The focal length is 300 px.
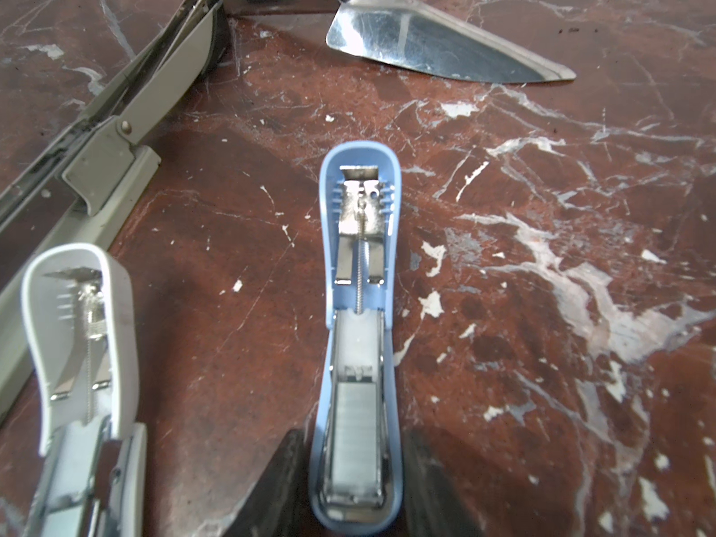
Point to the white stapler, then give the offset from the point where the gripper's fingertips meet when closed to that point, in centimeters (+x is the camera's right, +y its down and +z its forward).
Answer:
(79, 334), offset (-9.1, -3.0, 0.6)

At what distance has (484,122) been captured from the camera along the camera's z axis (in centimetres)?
17.8

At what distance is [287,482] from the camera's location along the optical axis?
71 mm

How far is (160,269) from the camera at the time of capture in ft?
0.451

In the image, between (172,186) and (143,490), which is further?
(172,186)

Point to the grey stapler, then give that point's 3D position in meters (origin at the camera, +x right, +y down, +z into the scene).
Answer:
[112,158], at (-0.124, -0.052, 0.149)

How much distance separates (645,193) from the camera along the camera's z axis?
148 mm

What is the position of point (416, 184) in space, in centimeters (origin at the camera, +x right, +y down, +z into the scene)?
(3.0, -4.0, 15.7)

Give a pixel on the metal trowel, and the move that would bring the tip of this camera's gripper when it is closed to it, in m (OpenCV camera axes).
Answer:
[436, 43], offset (0.056, -0.190, 0.108)

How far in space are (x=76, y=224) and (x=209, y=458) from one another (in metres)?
0.119

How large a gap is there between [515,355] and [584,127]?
13.7cm

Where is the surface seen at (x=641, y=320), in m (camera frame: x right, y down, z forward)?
(0.107, 0.018, 0.118)

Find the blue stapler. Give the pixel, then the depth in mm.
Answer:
[357,326], 102 mm

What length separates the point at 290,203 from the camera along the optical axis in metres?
0.154

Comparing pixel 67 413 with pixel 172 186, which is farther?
pixel 172 186

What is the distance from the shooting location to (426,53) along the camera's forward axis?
0.665 feet

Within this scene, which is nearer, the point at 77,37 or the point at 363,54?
the point at 363,54

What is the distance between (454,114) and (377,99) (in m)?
0.049

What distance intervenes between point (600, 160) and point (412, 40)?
0.437 ft

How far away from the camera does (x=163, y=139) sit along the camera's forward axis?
18.4 cm

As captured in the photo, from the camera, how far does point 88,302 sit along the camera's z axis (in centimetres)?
10.3
